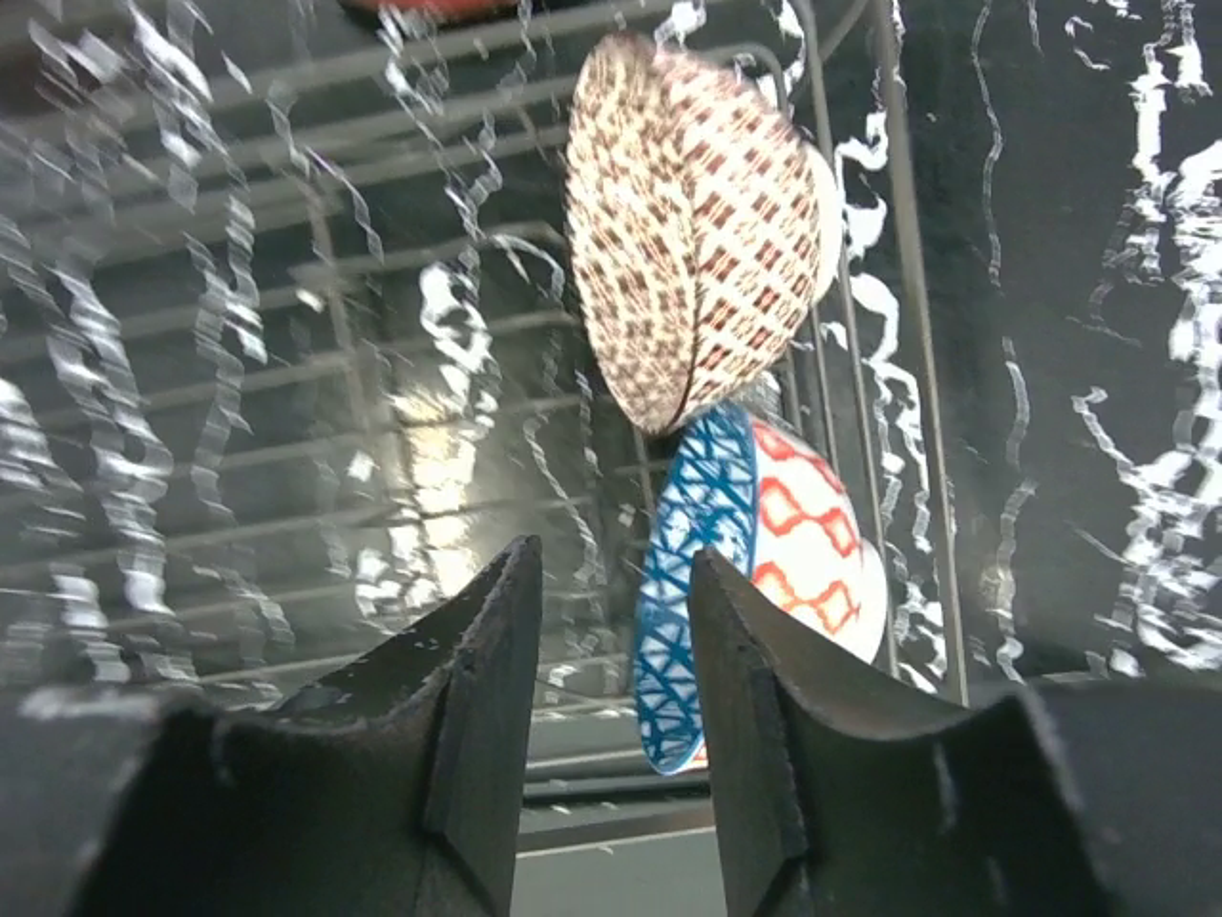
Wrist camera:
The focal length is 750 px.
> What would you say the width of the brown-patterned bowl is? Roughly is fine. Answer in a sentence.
A grasp on the brown-patterned bowl requires a jaw opening of about 85 mm.
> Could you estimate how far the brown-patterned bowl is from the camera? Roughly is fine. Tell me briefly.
The depth of the brown-patterned bowl is 177 mm.
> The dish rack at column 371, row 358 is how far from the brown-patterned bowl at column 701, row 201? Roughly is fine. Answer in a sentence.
Taking depth into account, the brown-patterned bowl at column 701, row 201 and the dish rack at column 371, row 358 are 192 mm apart.
